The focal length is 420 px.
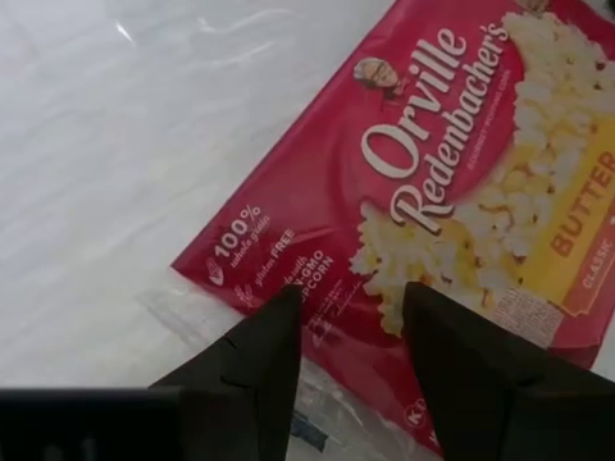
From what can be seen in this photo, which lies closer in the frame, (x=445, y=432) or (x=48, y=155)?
(x=445, y=432)

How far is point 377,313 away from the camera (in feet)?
0.327

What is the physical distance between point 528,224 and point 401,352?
4.7 centimetres

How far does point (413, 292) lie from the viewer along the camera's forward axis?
0.097m

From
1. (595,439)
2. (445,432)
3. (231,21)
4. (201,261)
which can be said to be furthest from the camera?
(231,21)

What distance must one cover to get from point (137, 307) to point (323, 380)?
0.157 feet

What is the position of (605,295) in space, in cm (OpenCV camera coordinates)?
(7.7, 1.7, 10.5)

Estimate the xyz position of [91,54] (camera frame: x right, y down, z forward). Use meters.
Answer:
(-0.065, -0.053, 0.125)

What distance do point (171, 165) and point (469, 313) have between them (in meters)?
0.085

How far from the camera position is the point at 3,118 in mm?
117

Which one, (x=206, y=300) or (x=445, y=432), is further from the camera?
(x=206, y=300)

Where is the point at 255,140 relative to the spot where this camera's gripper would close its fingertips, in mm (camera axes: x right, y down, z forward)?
(-27, -46, 10)

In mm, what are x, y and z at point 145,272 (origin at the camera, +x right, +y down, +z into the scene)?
(-41, 11, 105)

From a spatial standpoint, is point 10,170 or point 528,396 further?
point 10,170

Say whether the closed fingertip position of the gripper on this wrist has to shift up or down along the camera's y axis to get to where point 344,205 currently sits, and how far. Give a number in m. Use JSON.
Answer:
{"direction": "up", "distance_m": 0.026}

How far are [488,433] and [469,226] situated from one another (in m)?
0.055

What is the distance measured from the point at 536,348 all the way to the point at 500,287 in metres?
0.038

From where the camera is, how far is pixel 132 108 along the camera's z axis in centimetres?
12.0

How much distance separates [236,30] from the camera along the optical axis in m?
0.131

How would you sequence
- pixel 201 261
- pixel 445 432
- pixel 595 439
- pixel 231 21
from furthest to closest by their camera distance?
pixel 231 21, pixel 201 261, pixel 445 432, pixel 595 439

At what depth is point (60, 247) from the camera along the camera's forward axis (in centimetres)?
10.6

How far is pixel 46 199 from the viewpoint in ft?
0.362

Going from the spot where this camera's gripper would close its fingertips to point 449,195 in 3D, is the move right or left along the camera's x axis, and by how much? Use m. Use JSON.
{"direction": "right", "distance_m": 0.024}

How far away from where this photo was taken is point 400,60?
0.374 ft

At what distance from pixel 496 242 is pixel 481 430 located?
5.3 centimetres

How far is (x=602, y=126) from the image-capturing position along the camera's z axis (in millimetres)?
115

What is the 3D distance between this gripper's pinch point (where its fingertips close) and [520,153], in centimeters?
6.1
